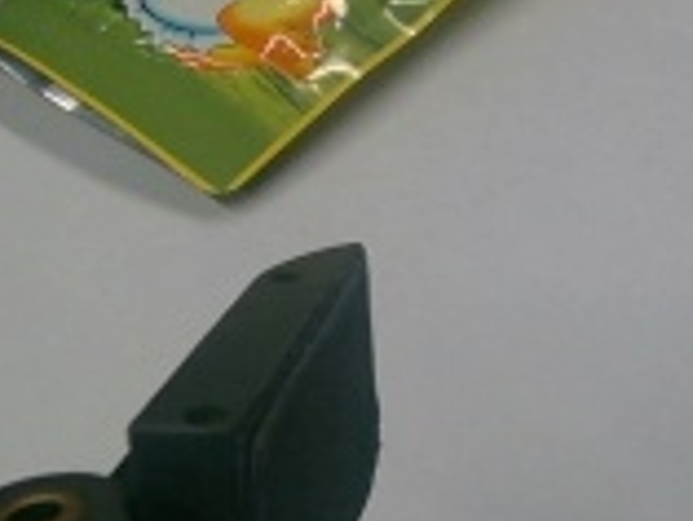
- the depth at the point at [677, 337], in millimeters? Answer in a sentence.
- In this image, the depth of the point at [677, 337] is roughly 170 millimeters.
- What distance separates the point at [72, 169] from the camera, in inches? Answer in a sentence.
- The camera is separated from the point at [72, 169] by 10.2 inches.
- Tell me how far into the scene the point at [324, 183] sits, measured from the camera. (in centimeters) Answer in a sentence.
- Along the camera's viewing axis, the point at [324, 183] is 22.8 centimeters out.
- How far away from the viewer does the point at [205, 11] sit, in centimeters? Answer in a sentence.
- In camera coordinates, the point at [205, 11] has a depth of 24.9 centimeters.
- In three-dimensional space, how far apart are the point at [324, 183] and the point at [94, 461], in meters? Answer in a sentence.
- Going straight from the point at [324, 183] to the point at [94, 461] covers 0.076 meters.
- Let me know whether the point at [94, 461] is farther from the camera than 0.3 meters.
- Nope
